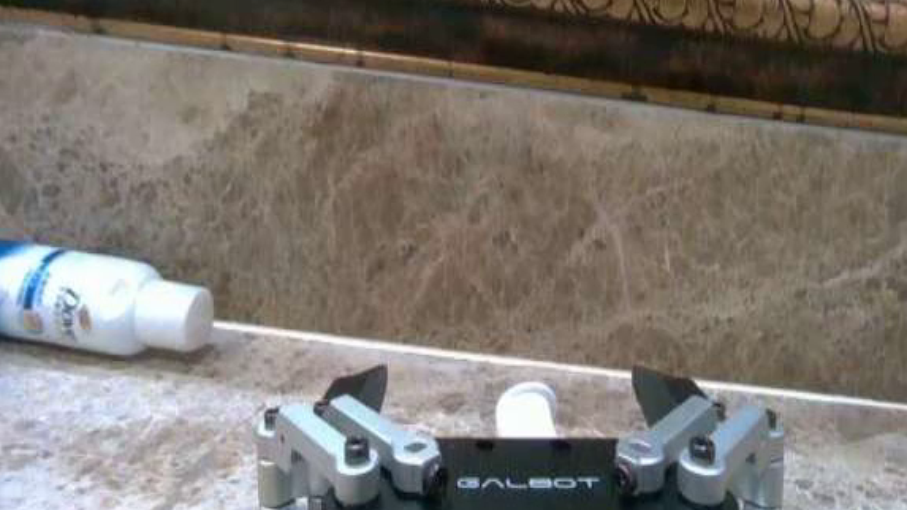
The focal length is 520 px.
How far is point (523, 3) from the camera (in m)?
0.263
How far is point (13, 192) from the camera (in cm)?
29.8
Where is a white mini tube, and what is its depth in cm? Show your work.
Location: (524, 411)
Edge pixels: (496, 409), (554, 409)
Apparent size = 554 − 496 = 58 px
Actual size ≈ 2.5 cm
Depth = focal length × actual size ÷ apparent size = 520 × 2.5 ÷ 58 = 22.4 cm
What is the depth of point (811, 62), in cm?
27.2
